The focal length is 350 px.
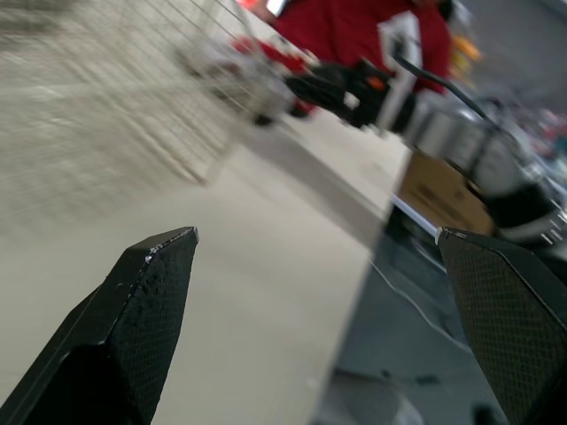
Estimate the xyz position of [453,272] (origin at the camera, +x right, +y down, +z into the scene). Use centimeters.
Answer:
(4.4, 1.6, 9.2)

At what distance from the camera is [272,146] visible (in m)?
0.382

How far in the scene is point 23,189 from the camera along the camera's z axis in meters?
0.201

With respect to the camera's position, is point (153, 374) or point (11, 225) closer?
point (153, 374)

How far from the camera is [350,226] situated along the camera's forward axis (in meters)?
0.352

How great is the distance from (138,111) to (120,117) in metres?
0.020

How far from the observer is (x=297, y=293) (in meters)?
0.254

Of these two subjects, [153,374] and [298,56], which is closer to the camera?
[153,374]

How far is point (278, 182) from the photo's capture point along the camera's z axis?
340mm

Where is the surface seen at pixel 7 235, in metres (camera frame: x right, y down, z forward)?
(-0.145, 0.013, 0.179)

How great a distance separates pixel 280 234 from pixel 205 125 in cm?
13.6

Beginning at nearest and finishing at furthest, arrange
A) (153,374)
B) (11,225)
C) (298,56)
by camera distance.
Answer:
(153,374), (11,225), (298,56)

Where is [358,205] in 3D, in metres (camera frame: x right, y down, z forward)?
(0.081, -0.006, 0.389)

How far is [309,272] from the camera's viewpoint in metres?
0.277

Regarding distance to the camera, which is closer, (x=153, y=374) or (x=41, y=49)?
(x=153, y=374)

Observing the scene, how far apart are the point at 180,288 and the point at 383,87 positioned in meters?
0.316

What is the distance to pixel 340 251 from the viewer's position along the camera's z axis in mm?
317

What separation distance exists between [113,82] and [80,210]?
6.20 inches

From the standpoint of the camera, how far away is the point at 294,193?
342 mm

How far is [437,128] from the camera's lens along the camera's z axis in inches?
13.45

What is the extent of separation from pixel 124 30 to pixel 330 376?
1.318 ft

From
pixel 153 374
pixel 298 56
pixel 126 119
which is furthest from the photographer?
pixel 298 56

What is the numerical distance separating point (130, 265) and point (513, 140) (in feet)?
1.185
